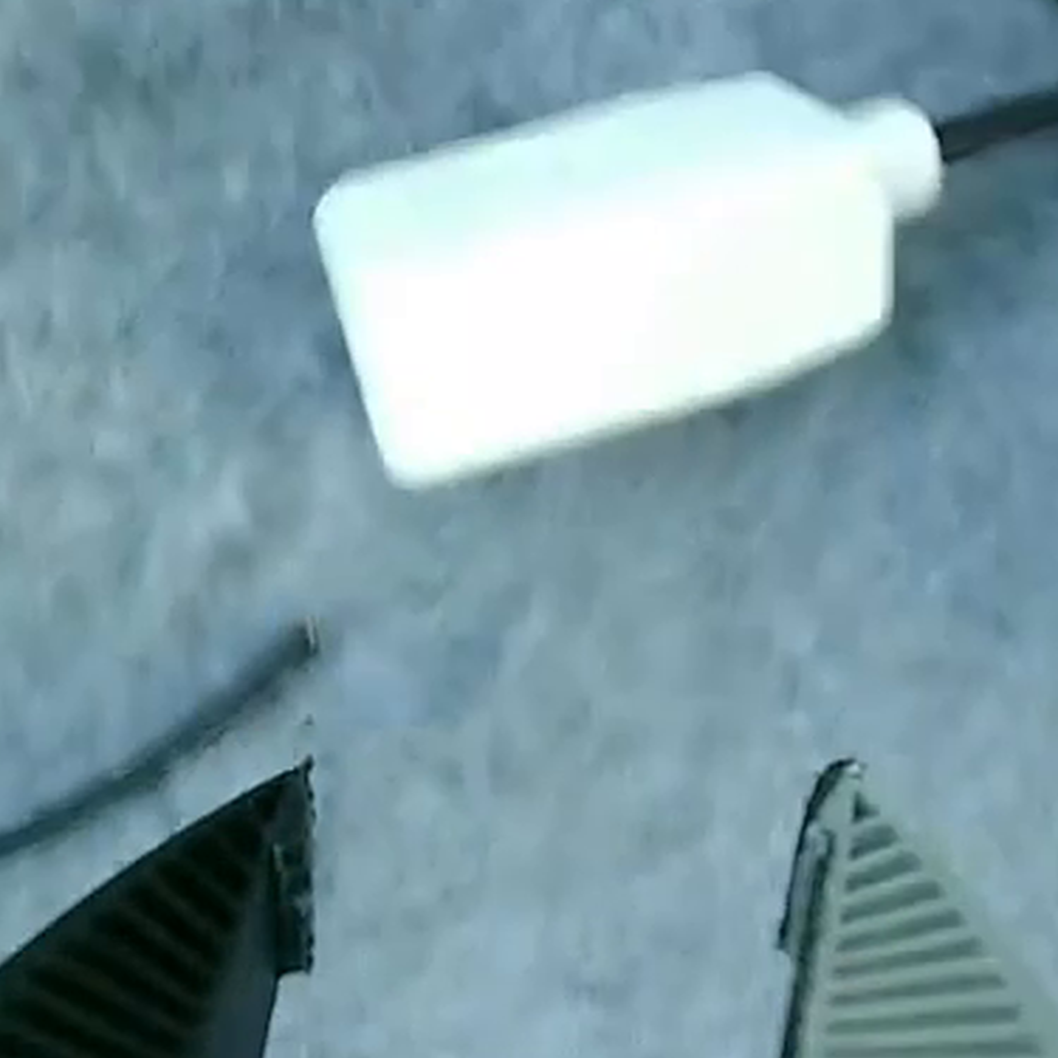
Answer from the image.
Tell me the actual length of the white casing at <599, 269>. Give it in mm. Approx. 57 mm.
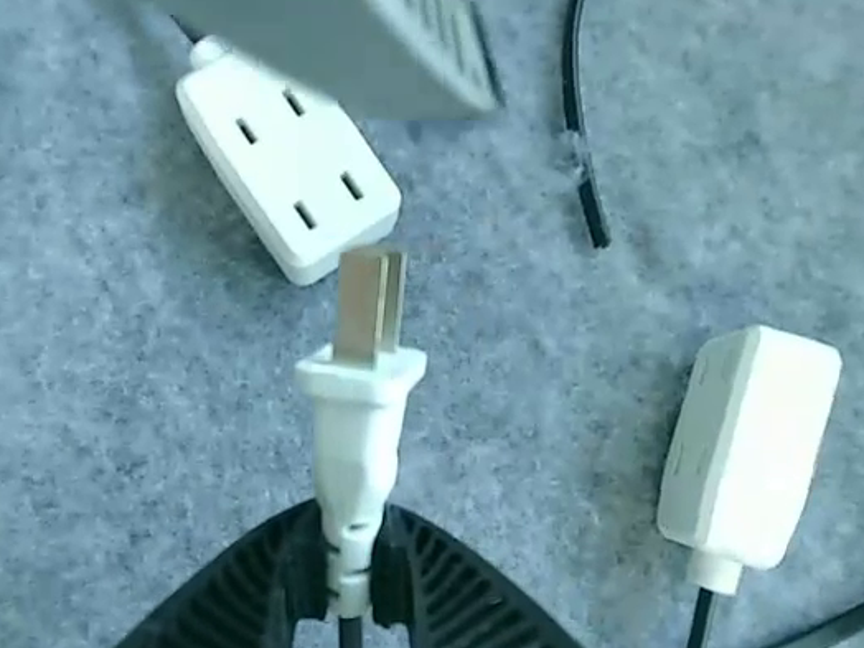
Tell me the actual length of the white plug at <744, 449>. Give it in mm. Approx. 57 mm.
